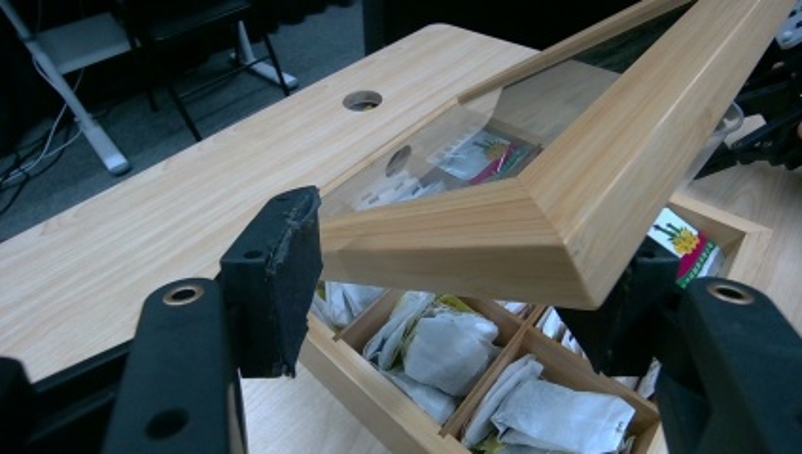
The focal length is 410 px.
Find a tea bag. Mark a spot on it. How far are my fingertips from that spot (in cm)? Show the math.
Where the fingertips would meet: at (438, 250), depth ~ 11.2 cm
Tea bag: at (549, 417), depth ~ 18.6 cm
Forward = object depth - fingertip depth = 18.6 - 11.2 = 7.4 cm
Right of the fingertips ~ 5.8 cm
Down from the fingertips ~ 8.1 cm
Straight-line distance = sqrt(forward**2 + right**2 + down**2) = sqrt(7.4**2 + 5.8**2 + 8.1**2) = 12.4 cm
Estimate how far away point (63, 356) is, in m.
0.287
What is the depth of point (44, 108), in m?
1.657
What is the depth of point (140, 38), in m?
1.291
